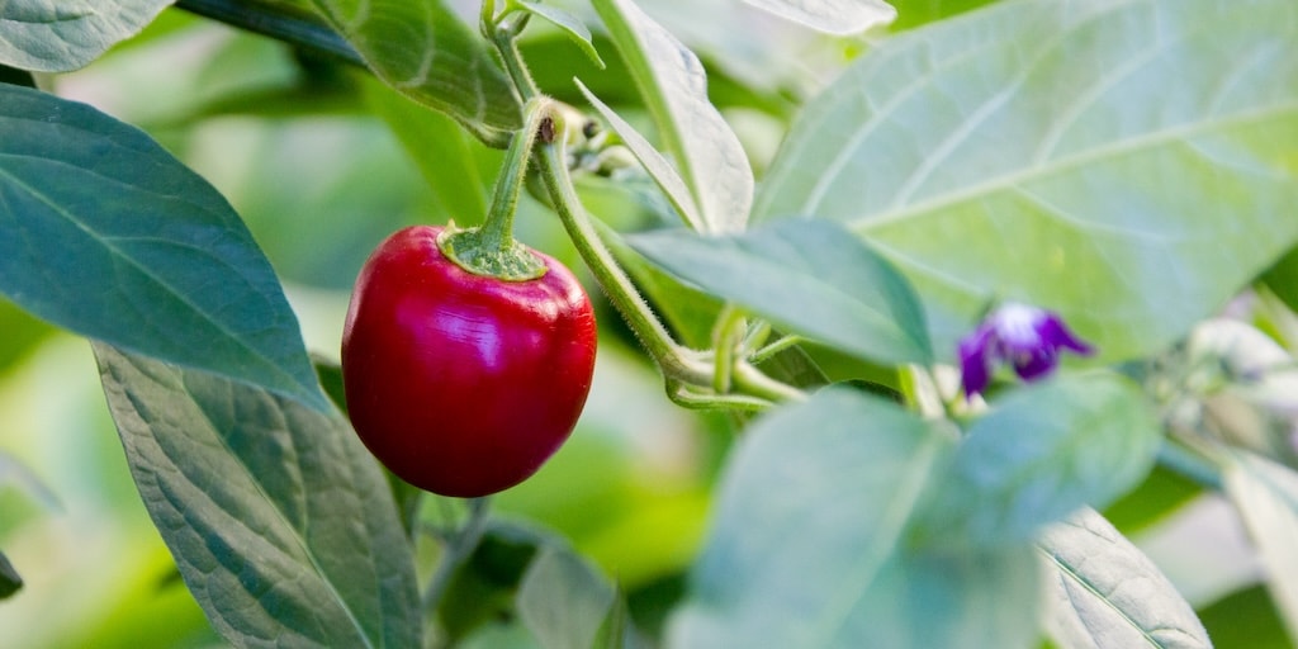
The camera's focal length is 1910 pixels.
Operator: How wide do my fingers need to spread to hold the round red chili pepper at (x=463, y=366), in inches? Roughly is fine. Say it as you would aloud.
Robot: one inch
